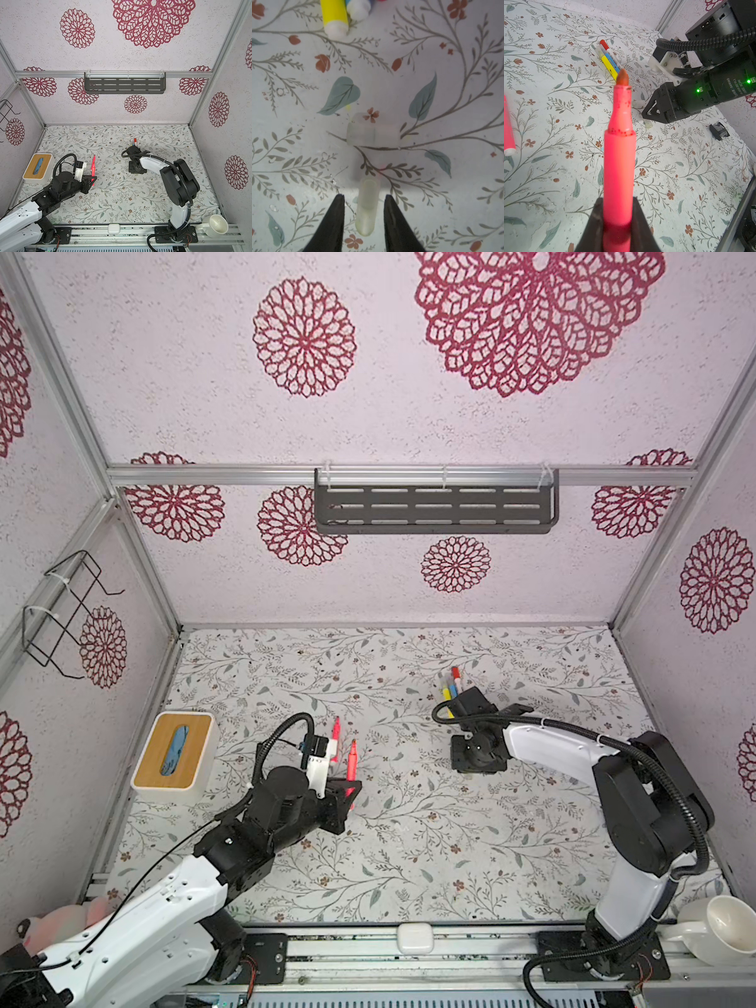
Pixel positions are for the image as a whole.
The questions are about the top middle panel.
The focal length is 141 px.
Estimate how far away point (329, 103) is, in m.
0.104
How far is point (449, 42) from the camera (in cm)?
9.6
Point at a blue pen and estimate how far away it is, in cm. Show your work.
Pixel: (358, 10)
Edges: (347, 11), (369, 11)
Size in pixels = 369 - 347 = 22 px
True size ≈ 1.4 cm
Distance = focal length · true size / size in pixels = 141 · 1.4 / 22 = 9.0 cm
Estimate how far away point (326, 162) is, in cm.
11.1
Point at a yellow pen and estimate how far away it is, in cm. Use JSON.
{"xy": [335, 17], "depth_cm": 8.4}
